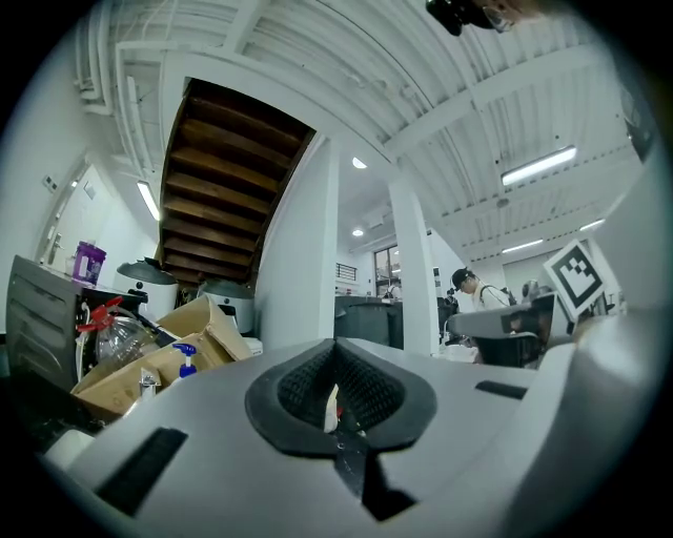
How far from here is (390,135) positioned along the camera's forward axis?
1342mm

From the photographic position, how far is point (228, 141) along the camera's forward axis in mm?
1042

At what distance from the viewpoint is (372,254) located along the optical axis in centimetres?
834.7

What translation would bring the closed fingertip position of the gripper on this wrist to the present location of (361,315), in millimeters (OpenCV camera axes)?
(166, 281, 890)

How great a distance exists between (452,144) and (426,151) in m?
0.319

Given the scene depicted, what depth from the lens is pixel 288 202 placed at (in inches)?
70.02

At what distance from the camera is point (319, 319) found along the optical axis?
29.92 inches

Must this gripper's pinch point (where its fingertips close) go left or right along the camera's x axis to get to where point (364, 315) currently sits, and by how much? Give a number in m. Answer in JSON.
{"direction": "right", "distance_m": 0.190}

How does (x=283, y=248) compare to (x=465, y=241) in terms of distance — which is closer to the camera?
(x=283, y=248)

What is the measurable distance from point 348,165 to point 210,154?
12.274 ft

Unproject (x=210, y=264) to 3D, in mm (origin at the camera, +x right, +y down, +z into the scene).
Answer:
(-1680, -6, 1842)

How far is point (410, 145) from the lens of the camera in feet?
4.092

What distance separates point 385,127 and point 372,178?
141.00 inches

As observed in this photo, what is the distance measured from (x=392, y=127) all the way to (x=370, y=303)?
1.706 meters

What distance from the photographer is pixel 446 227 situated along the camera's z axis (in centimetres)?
266.2

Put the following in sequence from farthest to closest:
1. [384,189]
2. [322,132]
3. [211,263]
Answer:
[384,189], [211,263], [322,132]

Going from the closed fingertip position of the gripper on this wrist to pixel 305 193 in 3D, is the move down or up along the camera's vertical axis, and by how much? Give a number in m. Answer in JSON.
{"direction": "up", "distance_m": 0.697}

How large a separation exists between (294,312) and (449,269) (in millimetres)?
5867

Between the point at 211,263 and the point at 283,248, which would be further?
the point at 211,263

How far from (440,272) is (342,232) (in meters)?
4.359

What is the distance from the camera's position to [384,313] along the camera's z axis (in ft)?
3.851

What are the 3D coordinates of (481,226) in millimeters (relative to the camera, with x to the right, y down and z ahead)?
(3263, -855, 2740)

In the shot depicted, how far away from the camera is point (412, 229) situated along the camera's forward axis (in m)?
1.363

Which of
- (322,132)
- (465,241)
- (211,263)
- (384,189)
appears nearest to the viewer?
(322,132)

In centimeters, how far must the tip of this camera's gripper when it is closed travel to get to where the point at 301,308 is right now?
87.8

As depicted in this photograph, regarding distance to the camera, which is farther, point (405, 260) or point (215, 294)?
point (405, 260)

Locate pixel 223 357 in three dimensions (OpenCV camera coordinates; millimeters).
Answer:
(-257, 217, 293)
